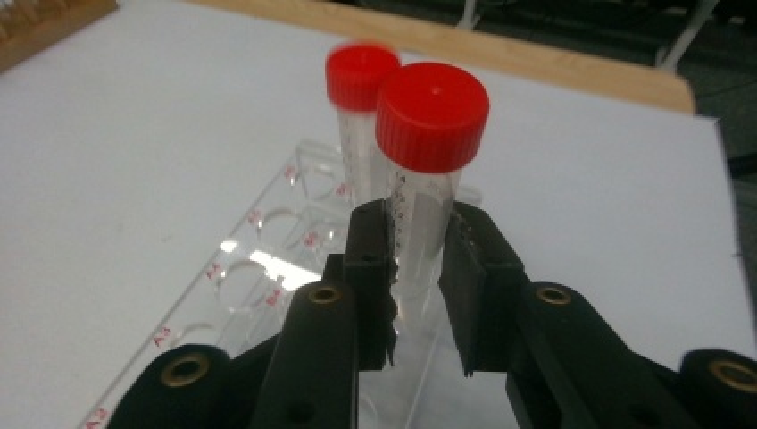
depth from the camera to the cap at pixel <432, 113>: 5.6 cm.
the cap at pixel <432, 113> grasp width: 1.6 cm.
